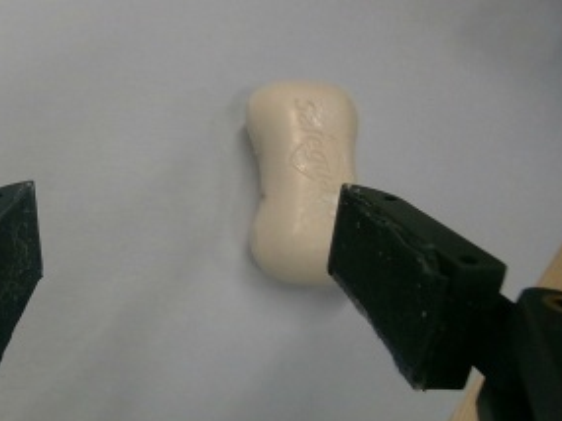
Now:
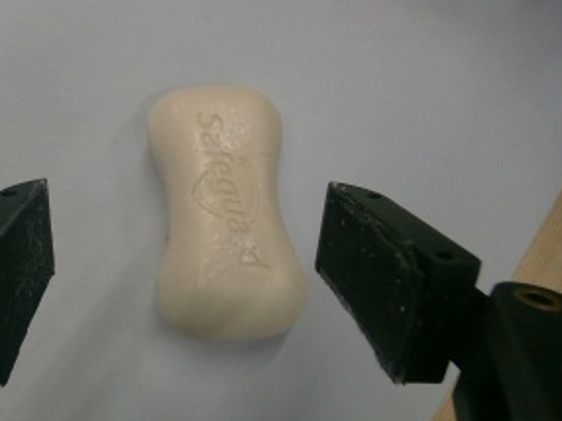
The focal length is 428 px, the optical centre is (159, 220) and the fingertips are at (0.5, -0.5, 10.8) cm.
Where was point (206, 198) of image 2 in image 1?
[301, 163]
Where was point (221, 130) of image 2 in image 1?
[314, 114]
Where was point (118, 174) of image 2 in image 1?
[214, 148]
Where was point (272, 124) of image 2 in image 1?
[354, 115]
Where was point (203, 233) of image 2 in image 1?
[299, 189]
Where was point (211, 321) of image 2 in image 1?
[301, 260]
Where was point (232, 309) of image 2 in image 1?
[321, 252]
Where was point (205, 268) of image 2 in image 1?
[301, 216]
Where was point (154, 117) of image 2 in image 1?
[254, 101]
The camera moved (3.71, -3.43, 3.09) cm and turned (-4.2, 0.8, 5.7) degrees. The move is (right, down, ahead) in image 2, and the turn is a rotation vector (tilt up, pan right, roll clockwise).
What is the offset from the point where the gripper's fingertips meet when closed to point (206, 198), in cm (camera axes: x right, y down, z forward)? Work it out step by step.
Match in image 1: (301, 163)
Lens distortion: small
Without the rotation = (301, 163) rotated by (4.2, -0.8, -5.7) degrees = (288, 117)
Shift in x = 288 - 206 = 82 px
Pixels from centre = 288 - 159 = 129 px
Depth = (focal length · move right - pixels from centre · move ahead) / shift = (428 · 3.71 - 129 · 3.09) / 82 = (1587.88 - 398.61) / 82 = 1189.27 / 82 = 14.5 cm
Right of the camera = (x - centre x) · depth / focal length = (206 - 159) · 14.5 / 428 = 1.6 cm
Down from the camera = (y - centre y) · depth / focal length = (198 - 220) · 14.5 / 428 = -0.7 cm
Offset = (right, down, depth) - fingertips = (1.6, -0.7, 14.5) - (0.5, -0.5, 10.8) = (1.1, -0.2, 3.7) cm
Would the fingertips close on that exact spot? no
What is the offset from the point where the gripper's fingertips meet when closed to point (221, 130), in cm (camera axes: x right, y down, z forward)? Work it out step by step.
Match in image 1: (314, 114)
Lens distortion: small
Without the rotation = (314, 114) rotated by (4.2, -0.8, -5.7) degrees = (298, 66)
Shift in x = 298 - 221 = 77 px
Pixels from centre = 298 - 159 = 139 px
Depth = (focal length · move right - pixels from centre · move ahead) / shift = (428 · 3.71 - 139 · 3.09) / 77 = (1587.88 - 429.51) / 77 = 1158.37 / 77 = 15.0 cm
Right of the camera = (x - centre x) · depth / focal length = (221 - 159) · 15.0 / 428 = 2.2 cm
Down from the camera = (y - centre y) · depth / focal length = (130 - 220) · 15.0 / 428 = -3.2 cm
Offset = (right, down, depth) - fingertips = (2.2, -3.2, 15.0) - (0.5, -0.5, 10.8) = (1.7, -2.7, 4.2) cm
Would the fingertips close on that exact spot? no
